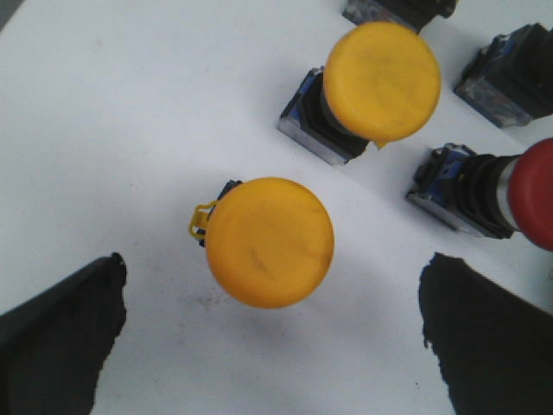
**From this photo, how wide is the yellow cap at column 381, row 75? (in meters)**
0.037 meters

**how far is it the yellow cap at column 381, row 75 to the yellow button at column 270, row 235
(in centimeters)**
6.0 centimeters

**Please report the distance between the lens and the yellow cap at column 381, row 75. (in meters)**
0.132 meters

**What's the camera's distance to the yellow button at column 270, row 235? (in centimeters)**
12.3 centimeters

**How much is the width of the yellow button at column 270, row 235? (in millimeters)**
38 millimeters

